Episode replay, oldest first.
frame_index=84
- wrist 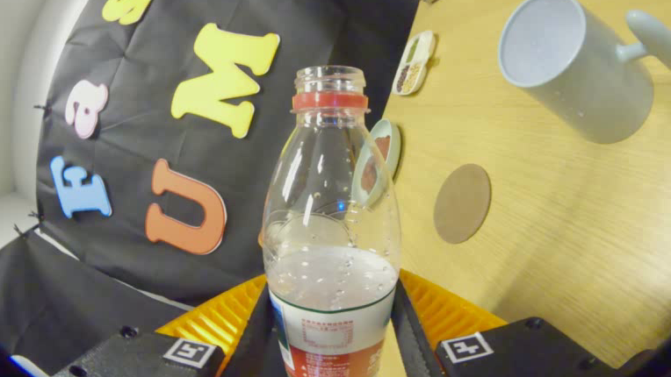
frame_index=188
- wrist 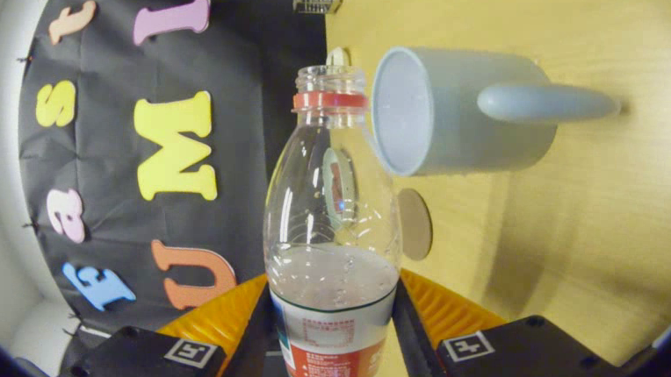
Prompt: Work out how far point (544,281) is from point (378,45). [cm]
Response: 45.2 centimeters

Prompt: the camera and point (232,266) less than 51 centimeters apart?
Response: Nope

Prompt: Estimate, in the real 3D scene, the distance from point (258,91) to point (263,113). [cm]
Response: 7.5 centimeters

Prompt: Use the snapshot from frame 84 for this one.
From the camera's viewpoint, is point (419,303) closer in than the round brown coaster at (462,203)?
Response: Yep

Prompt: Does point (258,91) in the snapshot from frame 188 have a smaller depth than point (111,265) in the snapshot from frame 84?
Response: Yep

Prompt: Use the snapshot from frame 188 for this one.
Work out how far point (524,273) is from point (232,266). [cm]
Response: 84.7 centimeters

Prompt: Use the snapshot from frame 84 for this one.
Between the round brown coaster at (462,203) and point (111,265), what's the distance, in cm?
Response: 125.0 centimeters

